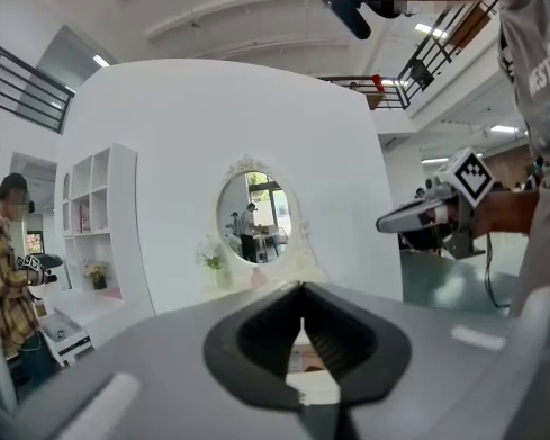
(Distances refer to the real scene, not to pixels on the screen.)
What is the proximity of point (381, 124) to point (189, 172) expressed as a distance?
11.115ft

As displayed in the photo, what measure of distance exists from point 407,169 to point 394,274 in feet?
13.70

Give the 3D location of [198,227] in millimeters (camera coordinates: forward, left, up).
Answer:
(1181, 546, -63)

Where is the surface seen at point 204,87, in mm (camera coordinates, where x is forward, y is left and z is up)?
(1146, 638, 1101)

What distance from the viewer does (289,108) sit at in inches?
41.33

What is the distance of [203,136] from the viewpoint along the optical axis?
115.2cm

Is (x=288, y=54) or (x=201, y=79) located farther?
(x=288, y=54)

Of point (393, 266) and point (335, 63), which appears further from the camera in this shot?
point (335, 63)

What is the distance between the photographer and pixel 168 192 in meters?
1.22

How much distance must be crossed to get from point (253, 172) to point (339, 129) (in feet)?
2.19

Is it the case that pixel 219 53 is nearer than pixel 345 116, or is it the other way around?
pixel 345 116

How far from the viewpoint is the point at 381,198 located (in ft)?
3.29

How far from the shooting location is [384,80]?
2.66 meters

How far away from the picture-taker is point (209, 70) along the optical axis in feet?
3.73

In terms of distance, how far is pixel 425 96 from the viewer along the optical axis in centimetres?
179.9

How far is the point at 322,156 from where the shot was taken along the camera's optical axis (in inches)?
40.75

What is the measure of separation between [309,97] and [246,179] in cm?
76.7

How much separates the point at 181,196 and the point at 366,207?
1315mm

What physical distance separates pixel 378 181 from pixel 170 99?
1876 millimetres

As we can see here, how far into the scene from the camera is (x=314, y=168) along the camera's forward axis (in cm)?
104.4

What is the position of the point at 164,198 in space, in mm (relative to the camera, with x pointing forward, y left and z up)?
(1225, 869, 148)
